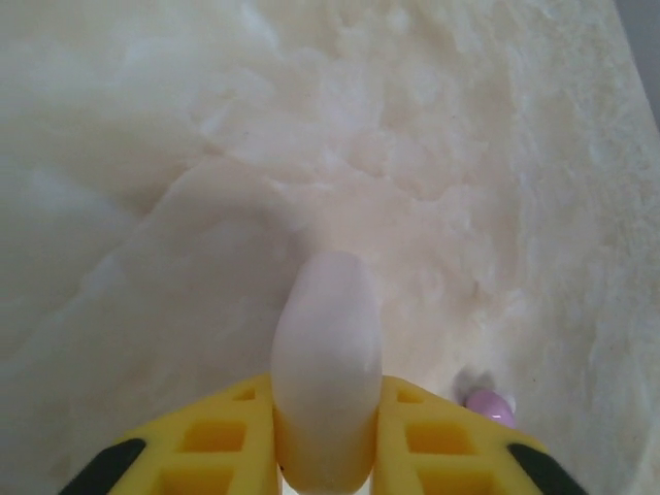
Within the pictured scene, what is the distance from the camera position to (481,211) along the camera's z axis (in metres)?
0.196

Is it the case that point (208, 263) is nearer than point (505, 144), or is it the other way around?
point (208, 263)

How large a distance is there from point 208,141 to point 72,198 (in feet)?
0.131

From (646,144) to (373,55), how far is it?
0.349 m

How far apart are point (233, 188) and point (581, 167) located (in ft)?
0.856

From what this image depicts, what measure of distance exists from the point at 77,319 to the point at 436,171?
148mm

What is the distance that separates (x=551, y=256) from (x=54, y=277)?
0.237 metres

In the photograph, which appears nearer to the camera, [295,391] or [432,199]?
[295,391]

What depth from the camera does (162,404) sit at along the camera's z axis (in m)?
0.100

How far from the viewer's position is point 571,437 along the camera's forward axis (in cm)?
21.1

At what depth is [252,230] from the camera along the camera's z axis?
123 millimetres

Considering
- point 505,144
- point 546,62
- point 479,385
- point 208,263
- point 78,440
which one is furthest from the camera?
point 546,62

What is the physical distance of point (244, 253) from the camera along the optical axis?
120 mm

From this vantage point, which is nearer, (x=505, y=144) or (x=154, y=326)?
(x=154, y=326)

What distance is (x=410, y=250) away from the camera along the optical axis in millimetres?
162

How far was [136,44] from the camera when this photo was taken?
11.1cm

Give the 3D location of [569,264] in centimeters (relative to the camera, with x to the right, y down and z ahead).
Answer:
(14.9, 0.8, 24.2)

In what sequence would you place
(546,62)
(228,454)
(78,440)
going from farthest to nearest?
1. (546,62)
2. (78,440)
3. (228,454)

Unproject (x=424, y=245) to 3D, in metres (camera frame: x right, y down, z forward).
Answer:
(0.042, -0.002, 0.168)

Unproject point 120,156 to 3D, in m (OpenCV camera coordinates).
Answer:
(-0.052, -0.024, 0.104)

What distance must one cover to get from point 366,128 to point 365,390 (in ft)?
0.374

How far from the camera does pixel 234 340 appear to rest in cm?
11.4

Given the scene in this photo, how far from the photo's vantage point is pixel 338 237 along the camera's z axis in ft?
0.465
